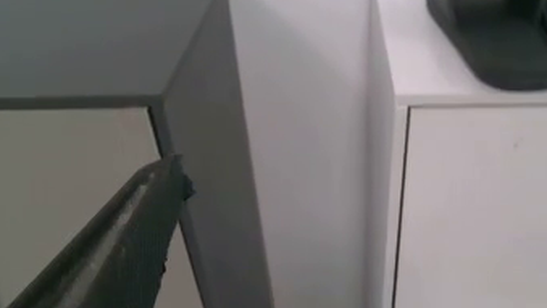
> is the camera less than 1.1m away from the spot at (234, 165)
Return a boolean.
true
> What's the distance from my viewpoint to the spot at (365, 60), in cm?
55.0cm
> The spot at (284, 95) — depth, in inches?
23.1in
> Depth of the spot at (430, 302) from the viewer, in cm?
42.0cm
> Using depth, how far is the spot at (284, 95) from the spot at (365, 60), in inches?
3.8in
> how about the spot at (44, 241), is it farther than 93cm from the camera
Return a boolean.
false
